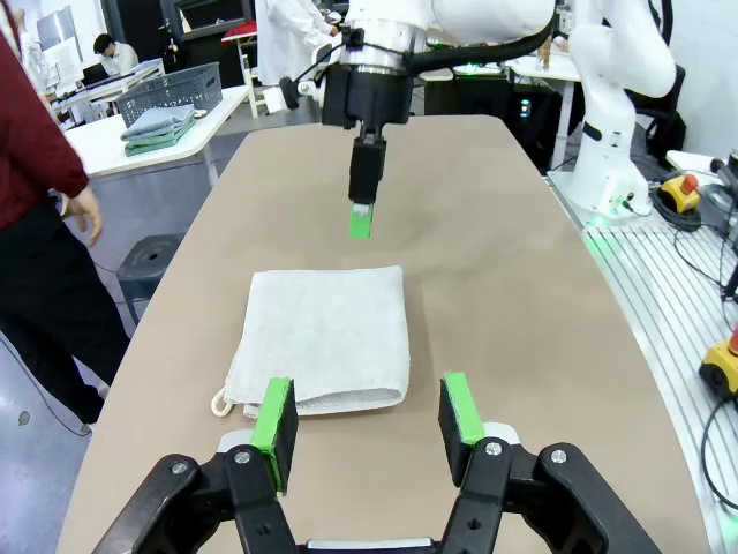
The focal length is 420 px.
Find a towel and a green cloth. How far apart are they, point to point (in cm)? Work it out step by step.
Towel: pixel (326, 329), depth ≈ 45.1 cm
Green cloth: pixel (152, 143), depth ≈ 95.3 cm
Difference in the image plane ≈ 66.4 cm
Depth difference = 95.3 - 45.1 = 50.2 cm
Total distance = sqrt(difference in the image plane^2 + depth difference^2) = sqrt(66.4^2 + 50.2^2) = 83.2 cm
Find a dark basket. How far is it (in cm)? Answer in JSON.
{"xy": [196, 85], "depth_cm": 105.6}
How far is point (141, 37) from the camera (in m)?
3.433
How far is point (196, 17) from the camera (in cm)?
344.6
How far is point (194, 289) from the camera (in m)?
0.520
